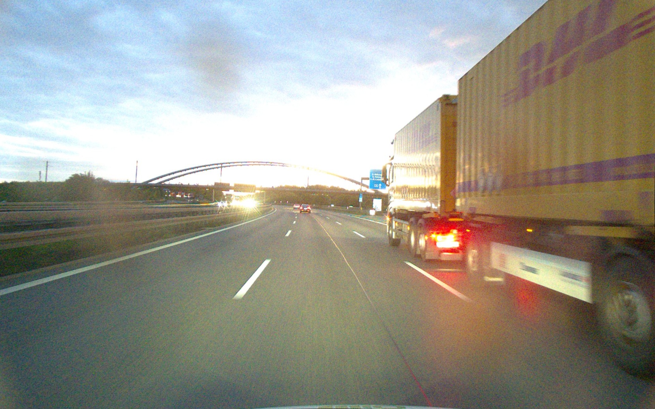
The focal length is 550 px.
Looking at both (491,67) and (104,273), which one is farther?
(104,273)

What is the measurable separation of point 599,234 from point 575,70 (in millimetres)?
1777

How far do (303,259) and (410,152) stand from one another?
4626 millimetres

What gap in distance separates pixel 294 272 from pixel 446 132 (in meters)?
4.53

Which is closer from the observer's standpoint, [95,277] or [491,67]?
[491,67]

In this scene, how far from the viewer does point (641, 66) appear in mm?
4902

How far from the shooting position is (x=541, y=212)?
7078 mm

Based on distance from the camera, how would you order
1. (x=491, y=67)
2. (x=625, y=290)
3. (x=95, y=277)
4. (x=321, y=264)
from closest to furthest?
(x=625, y=290) < (x=491, y=67) < (x=95, y=277) < (x=321, y=264)

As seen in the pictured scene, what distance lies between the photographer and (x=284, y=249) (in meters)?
18.6

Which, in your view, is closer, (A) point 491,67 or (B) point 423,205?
(A) point 491,67

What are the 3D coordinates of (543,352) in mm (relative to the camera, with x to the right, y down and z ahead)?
(2207, 1513, 5774)

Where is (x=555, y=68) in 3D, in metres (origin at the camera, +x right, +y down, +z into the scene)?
(2.71, -1.54, 6.69)

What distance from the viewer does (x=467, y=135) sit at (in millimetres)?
11768

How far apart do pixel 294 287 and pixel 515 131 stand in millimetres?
4708

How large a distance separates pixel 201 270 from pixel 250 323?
5896 millimetres

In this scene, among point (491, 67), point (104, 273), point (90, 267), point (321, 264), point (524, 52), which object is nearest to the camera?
point (524, 52)

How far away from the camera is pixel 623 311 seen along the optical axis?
17.6 feet

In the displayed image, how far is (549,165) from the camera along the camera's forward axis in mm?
6879

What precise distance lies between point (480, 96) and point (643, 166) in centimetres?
530

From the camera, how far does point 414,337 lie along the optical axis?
6.38 m

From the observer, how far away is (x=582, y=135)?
6.04 metres

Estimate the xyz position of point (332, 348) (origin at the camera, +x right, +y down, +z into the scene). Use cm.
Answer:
(0, 151, 593)

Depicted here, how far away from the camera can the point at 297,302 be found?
867 cm
